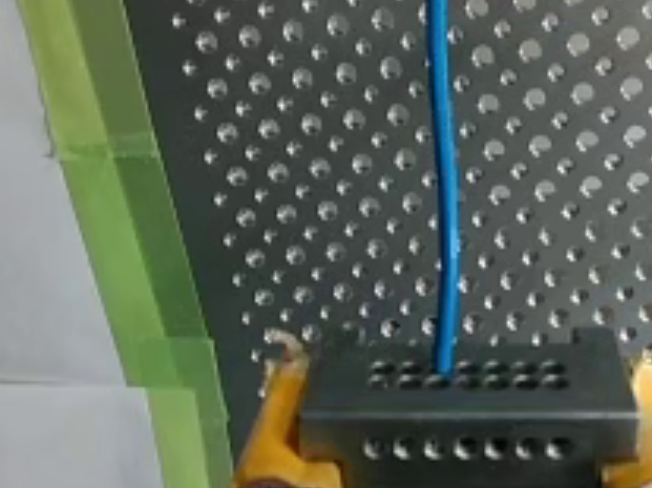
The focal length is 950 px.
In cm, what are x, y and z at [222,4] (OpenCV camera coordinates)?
(-4.4, -10.3, 42.0)

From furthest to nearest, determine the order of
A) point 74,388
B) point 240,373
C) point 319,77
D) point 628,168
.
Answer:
point 74,388
point 240,373
point 319,77
point 628,168

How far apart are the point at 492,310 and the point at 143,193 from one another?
17.3 centimetres

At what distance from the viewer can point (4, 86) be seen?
46.5cm

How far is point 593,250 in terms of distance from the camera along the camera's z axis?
0.406m

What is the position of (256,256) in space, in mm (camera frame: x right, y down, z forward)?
(-32, 6, 458)

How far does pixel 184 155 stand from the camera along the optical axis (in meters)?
0.449

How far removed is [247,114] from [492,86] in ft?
0.367

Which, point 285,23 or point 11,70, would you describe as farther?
point 11,70

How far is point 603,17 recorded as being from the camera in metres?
0.377

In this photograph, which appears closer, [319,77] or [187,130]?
[319,77]

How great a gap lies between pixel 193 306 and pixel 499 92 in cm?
18.4

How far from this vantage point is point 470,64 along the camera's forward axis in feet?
1.299

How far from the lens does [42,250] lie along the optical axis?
489 mm

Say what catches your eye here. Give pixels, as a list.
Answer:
- grey perforated connector (464, 414)
- blue cable (448, 149)

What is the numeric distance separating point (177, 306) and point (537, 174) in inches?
7.43

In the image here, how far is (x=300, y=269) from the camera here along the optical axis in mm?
451

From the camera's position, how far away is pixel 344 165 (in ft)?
1.402
